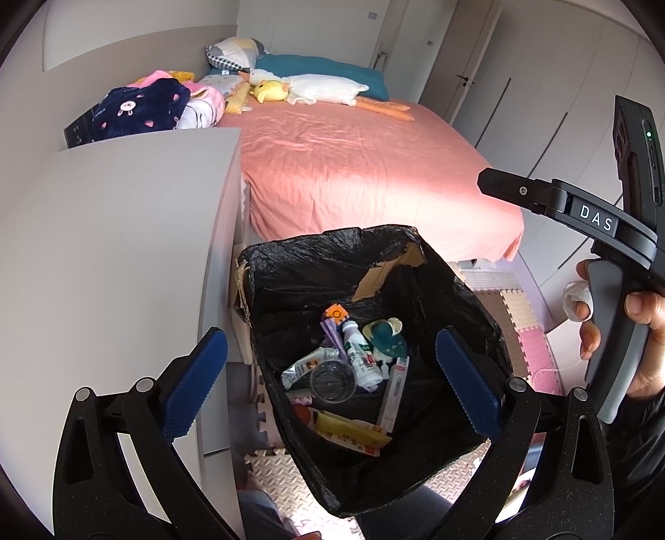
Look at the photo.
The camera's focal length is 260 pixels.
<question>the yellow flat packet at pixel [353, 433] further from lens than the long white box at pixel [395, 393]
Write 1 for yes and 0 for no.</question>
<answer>0</answer>
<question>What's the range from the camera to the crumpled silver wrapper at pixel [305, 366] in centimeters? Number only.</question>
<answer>44.3</answer>
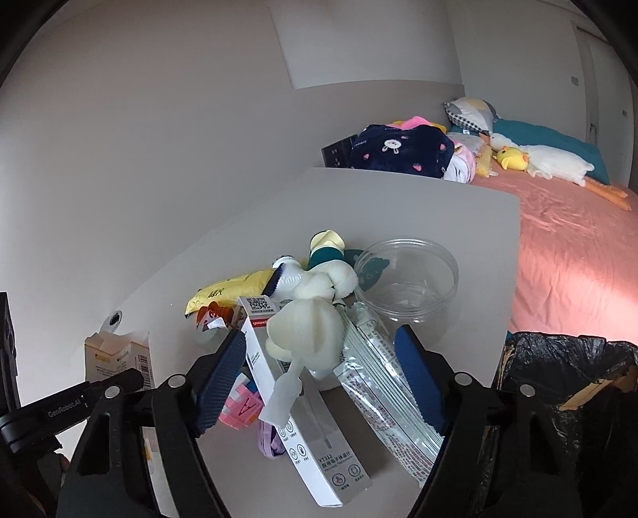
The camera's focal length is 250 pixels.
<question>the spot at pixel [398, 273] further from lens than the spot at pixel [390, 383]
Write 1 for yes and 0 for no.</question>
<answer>1</answer>
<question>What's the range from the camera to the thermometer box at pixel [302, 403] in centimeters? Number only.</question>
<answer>13.0</answer>
